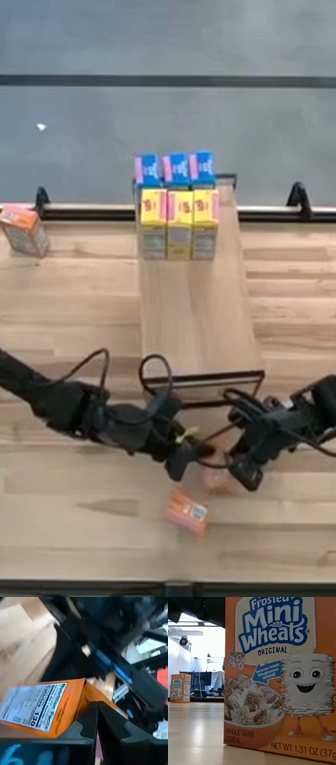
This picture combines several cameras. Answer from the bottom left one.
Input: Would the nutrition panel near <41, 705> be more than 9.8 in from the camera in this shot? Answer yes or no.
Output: no
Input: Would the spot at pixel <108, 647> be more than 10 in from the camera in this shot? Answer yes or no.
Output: no
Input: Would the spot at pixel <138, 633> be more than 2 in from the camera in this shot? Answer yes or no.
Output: yes
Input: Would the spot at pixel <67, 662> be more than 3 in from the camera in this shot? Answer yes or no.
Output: yes
